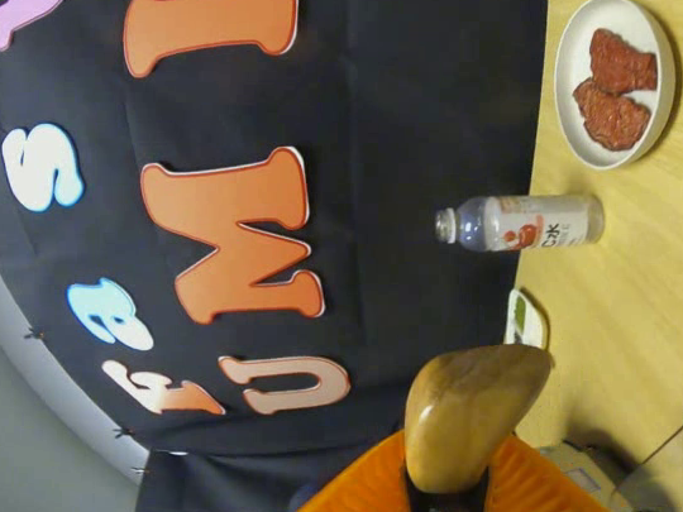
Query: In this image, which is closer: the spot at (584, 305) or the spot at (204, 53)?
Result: The spot at (584, 305).
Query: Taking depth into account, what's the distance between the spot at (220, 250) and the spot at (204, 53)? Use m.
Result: 0.386 metres.
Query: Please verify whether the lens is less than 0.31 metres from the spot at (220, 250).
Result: No.
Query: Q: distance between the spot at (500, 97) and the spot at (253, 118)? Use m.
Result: 0.387 metres.
